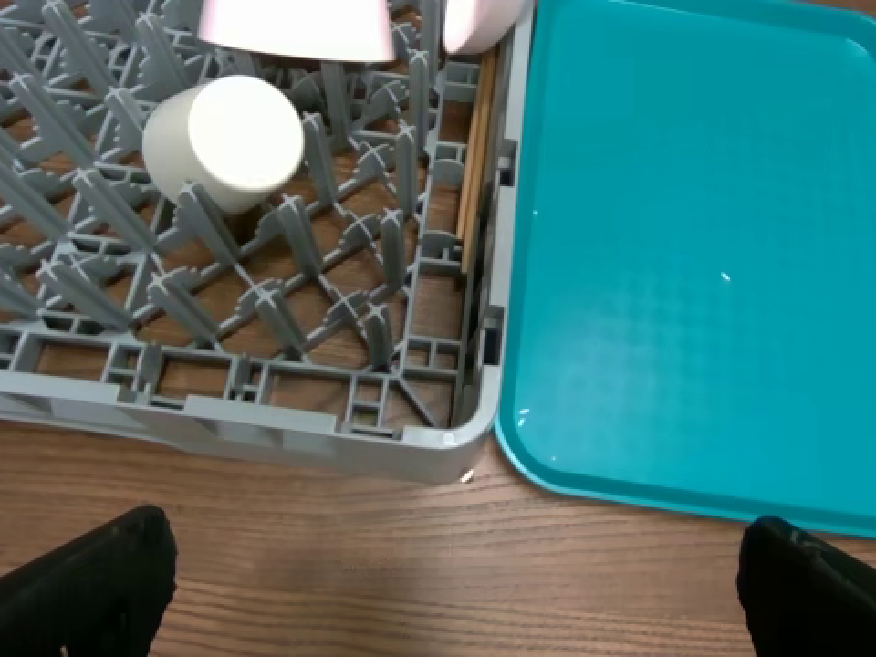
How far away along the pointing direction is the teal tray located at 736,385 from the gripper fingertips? 25.6 cm more.
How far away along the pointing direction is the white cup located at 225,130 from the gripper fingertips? 22.7 cm more.
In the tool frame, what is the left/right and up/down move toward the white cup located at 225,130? In the gripper's own frame, pointing the fingers straight at the white cup located at 225,130 calls for a shift of 11.3 cm left and 3.4 cm up.
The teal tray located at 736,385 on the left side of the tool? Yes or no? no
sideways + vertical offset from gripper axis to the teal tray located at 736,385 The alignment correction needed for the teal tray located at 736,385 in the end effector's frame is 17.8 cm right and 12.7 cm down.
